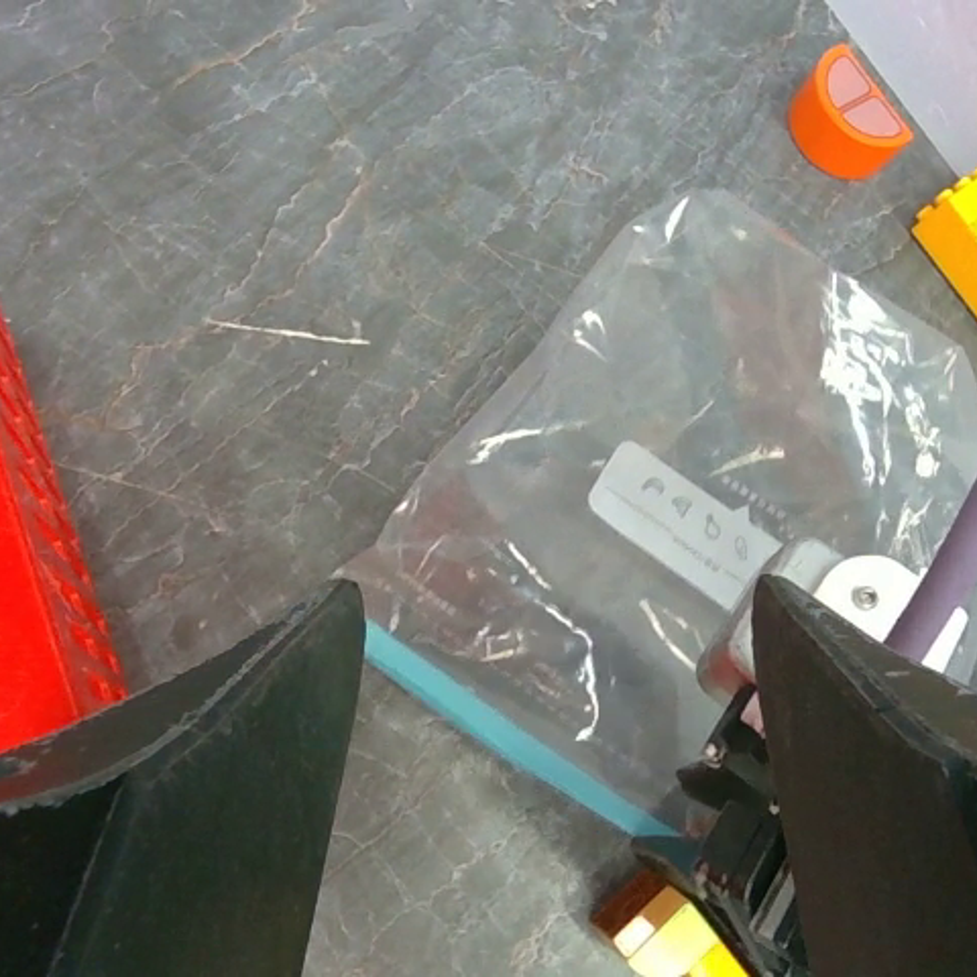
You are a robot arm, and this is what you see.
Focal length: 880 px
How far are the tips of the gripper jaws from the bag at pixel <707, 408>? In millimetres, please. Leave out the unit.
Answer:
293
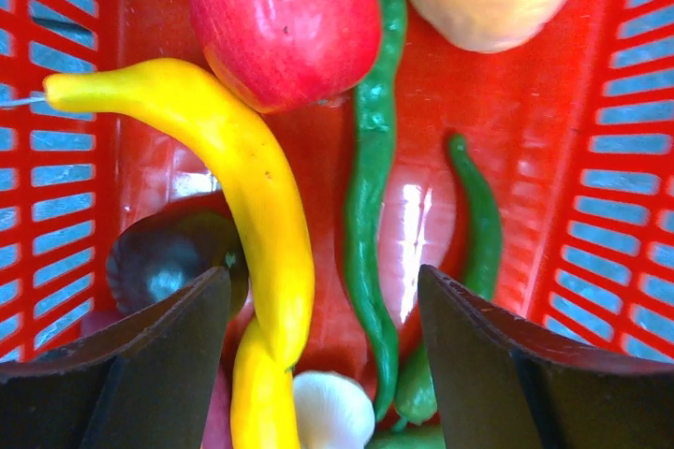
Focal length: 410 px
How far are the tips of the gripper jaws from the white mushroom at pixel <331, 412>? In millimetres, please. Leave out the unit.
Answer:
111
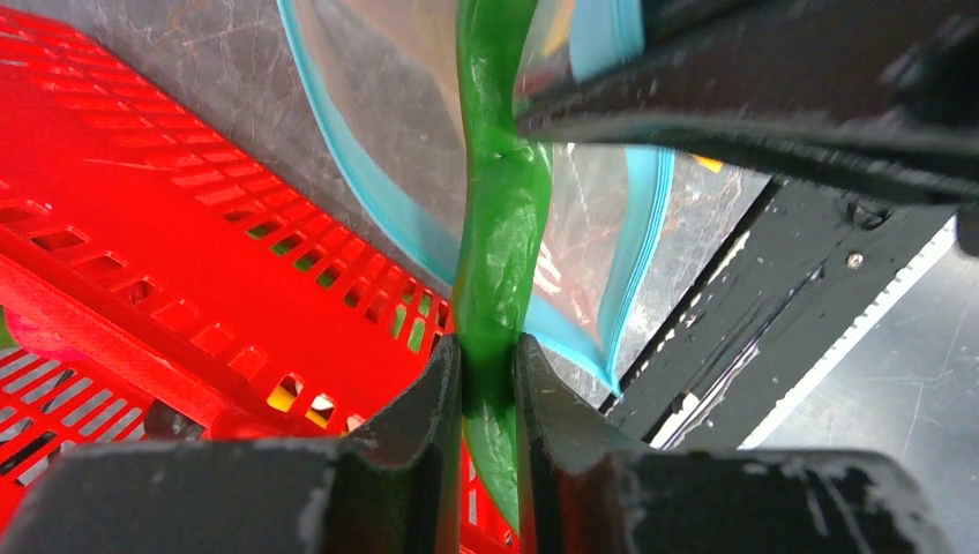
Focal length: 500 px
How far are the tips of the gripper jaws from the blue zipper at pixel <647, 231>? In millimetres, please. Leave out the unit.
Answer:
56
